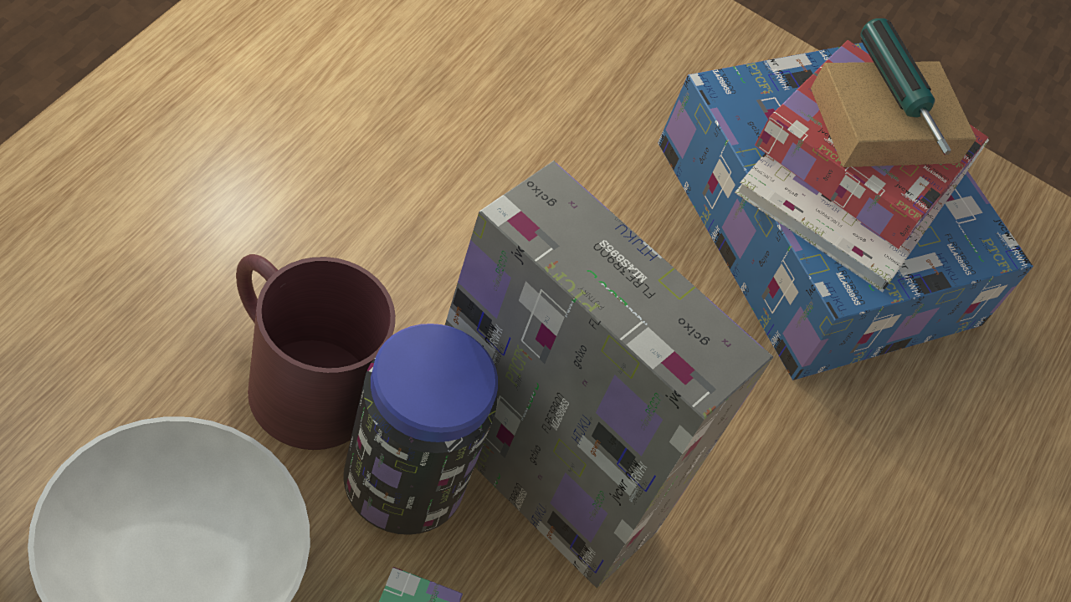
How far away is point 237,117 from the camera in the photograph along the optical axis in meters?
1.035

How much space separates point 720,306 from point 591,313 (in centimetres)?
31.6

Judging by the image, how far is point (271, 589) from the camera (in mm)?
824

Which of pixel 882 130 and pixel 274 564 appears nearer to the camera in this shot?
pixel 274 564

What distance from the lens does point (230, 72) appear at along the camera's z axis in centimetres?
105.7

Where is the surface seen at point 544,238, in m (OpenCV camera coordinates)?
(0.005, -0.033, 0.756)

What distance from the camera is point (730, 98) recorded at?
1.041 metres

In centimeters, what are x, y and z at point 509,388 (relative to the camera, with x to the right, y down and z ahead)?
(-1.5, 5.1, 83.3)

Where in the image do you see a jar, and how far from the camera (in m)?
[419, 428], 0.774 m

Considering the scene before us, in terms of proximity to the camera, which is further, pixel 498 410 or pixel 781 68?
pixel 781 68

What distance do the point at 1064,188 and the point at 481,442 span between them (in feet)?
5.793

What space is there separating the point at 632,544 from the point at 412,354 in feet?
0.606

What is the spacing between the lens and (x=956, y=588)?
3.099 ft

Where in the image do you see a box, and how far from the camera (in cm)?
(881,121), 95.7 cm

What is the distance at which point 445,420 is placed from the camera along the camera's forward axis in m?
0.779

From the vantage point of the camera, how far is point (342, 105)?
3.486 feet

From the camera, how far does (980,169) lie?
1171 millimetres

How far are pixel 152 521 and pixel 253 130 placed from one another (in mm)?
315

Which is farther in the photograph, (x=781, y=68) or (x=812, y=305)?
(x=781, y=68)
